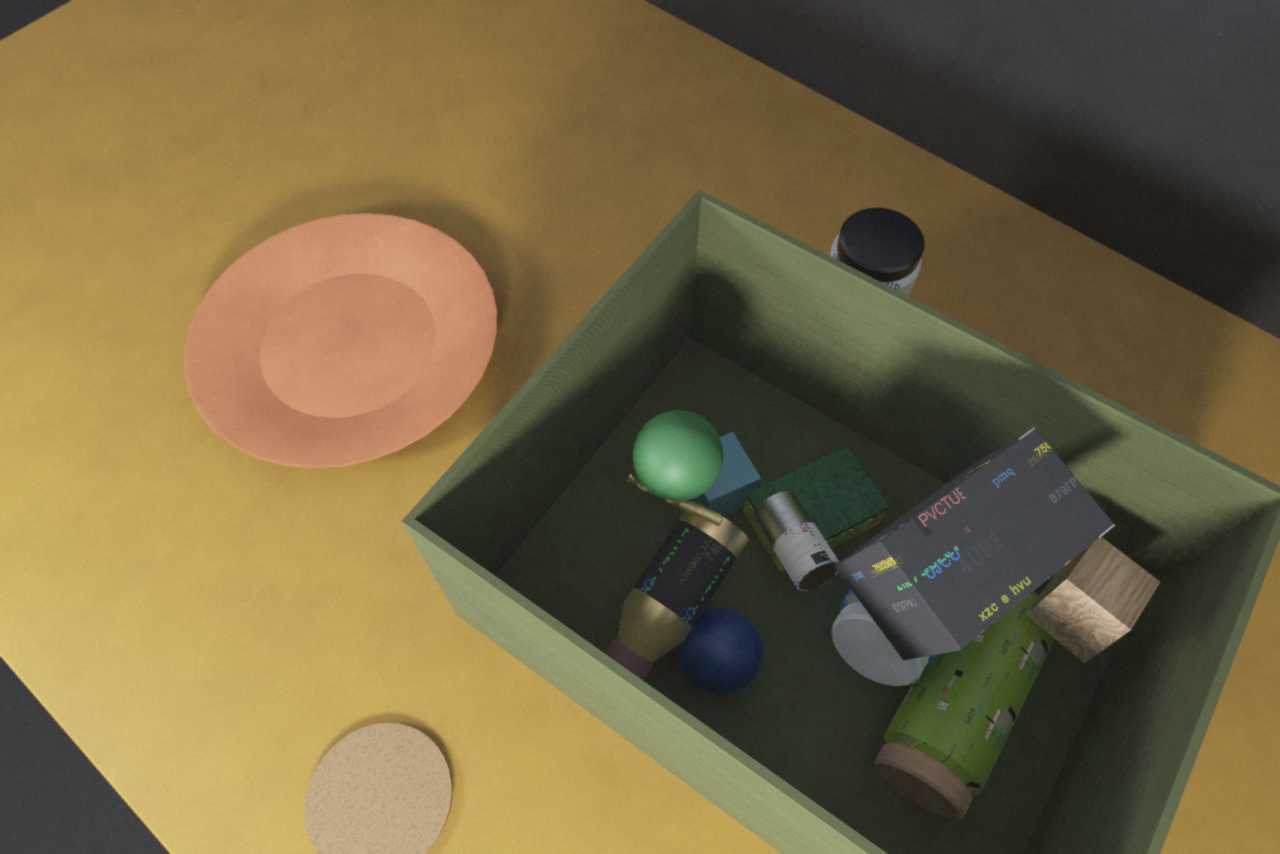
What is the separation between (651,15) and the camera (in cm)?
96.6

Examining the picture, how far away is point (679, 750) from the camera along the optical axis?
51.1 cm

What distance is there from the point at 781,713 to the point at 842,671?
0.05 metres

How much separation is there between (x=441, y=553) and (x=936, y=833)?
0.36m

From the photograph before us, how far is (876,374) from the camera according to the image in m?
0.64

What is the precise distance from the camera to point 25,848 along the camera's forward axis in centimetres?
139.9

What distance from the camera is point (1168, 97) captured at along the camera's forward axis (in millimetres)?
683

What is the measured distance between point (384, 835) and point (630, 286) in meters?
0.39

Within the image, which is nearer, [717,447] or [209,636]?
[717,447]

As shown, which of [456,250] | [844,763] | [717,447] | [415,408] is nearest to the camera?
[717,447]

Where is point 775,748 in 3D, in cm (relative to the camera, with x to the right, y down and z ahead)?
(9.0, 21.4, 59.7)

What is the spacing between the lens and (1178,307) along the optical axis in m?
0.78

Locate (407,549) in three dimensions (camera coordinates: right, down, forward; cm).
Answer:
(-17.3, 9.1, 66.9)

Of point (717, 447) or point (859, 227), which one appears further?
point (859, 227)

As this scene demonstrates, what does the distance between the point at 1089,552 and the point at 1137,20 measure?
15.76 inches

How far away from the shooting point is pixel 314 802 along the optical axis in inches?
22.82

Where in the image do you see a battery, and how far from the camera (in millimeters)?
(796, 540), 595 millimeters

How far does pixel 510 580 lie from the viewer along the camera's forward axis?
25.73 inches
